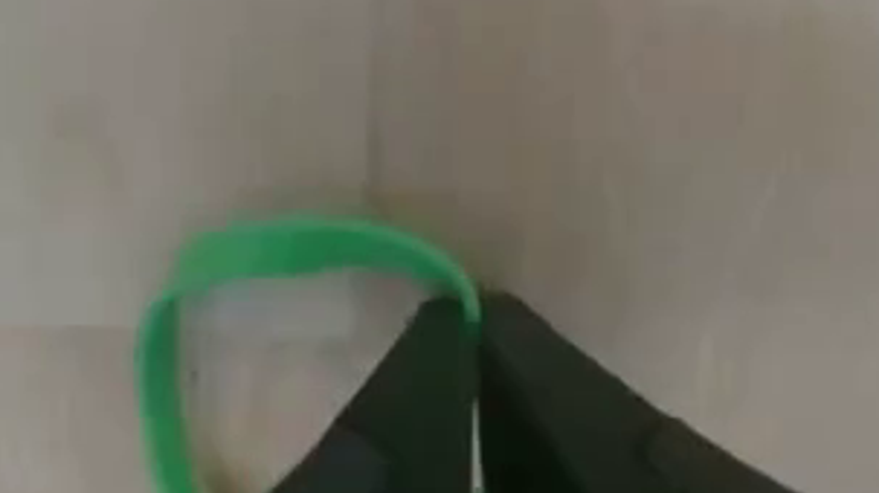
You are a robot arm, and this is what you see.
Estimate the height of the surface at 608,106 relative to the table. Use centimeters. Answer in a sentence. It's 0.0 cm up.
